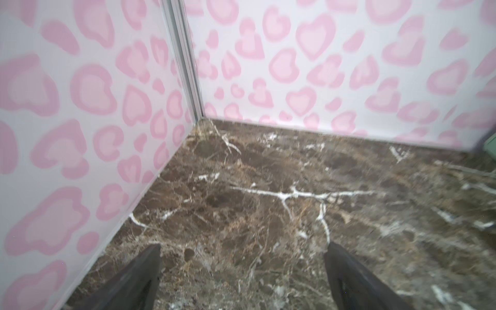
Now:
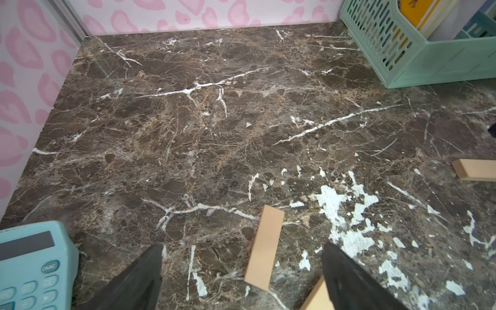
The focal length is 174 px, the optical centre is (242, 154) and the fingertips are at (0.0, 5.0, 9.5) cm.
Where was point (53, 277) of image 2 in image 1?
out of view
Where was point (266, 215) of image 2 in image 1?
out of view
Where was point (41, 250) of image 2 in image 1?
out of view
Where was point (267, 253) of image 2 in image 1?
out of view
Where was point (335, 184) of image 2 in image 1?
out of view
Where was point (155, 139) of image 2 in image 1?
[239, 248]
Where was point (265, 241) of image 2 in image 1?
out of view
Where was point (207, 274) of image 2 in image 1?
out of view
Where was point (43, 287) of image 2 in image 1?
out of view
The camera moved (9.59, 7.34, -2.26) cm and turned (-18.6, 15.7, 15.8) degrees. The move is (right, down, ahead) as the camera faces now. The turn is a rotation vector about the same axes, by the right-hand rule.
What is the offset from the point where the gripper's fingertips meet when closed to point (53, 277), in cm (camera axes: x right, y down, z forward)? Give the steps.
In image 1: out of view, so can't triangulate
Depth ≈ 19.2 cm
Right of the camera ≈ -21.0 cm
Down from the camera ≈ 12.7 cm
From the fingertips = (right, down, depth) − fingertips = (-21.0, 12.7, 19.2) − (0.0, 5.0, 9.5) = (-21.0, 7.7, 9.7) cm
Between the fingers? no
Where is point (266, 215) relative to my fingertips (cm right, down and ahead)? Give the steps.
In image 1: out of view, so can't triangulate
Depth ≈ 23.4 cm
Right of the camera ≈ 3.3 cm
Down from the camera ≈ 7.7 cm
From the fingertips = (right, down, depth) − fingertips = (3.3, 7.7, 23.4) − (0.0, 5.0, 9.5) = (3.3, 2.7, 13.9) cm
Between the fingers? no
